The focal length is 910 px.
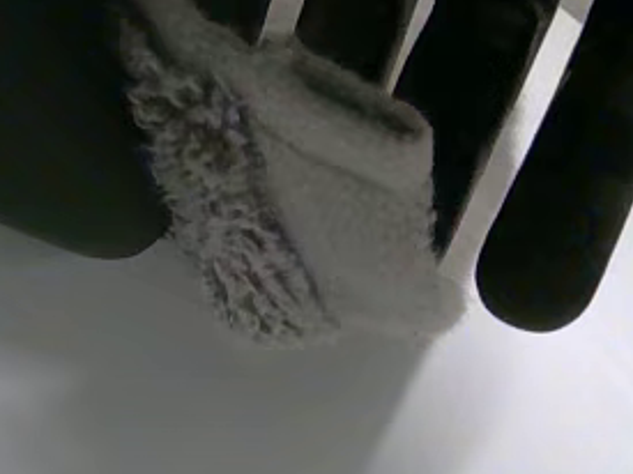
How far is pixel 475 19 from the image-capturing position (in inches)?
5.35

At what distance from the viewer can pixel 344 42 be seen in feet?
0.484

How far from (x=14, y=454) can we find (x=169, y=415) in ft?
0.118

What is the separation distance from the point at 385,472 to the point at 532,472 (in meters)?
0.051

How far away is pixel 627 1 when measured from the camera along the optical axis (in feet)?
0.394

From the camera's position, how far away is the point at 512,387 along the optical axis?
26.8 centimetres

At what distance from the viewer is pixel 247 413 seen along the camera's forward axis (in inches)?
8.10

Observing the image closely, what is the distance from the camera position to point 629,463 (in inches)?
10.68

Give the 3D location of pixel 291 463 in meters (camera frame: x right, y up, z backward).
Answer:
(-0.006, -0.051, -0.203)

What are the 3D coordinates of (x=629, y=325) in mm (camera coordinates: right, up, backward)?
(113, -32, -334)

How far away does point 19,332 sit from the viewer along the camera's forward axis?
0.618ft

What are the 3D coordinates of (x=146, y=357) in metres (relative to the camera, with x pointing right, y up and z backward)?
(-0.038, -0.027, -0.201)

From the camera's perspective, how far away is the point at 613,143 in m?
0.121

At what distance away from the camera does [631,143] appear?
0.398 feet
